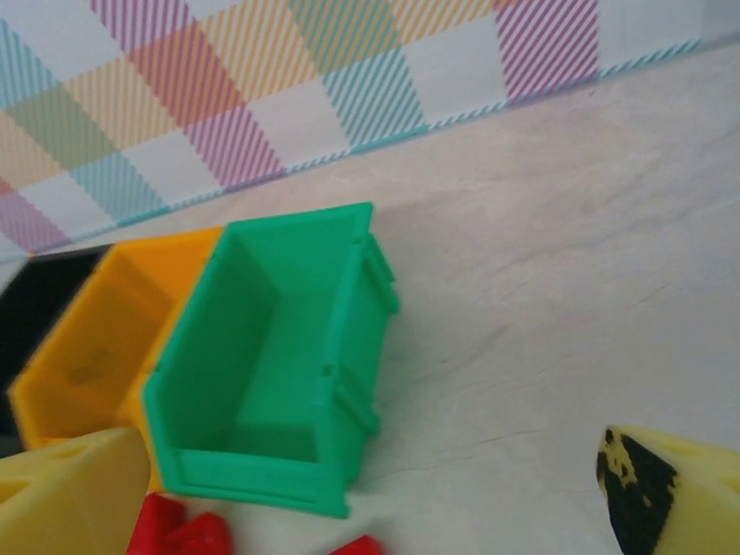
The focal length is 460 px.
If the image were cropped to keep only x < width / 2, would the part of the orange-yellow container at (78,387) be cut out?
No
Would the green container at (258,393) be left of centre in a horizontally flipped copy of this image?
No
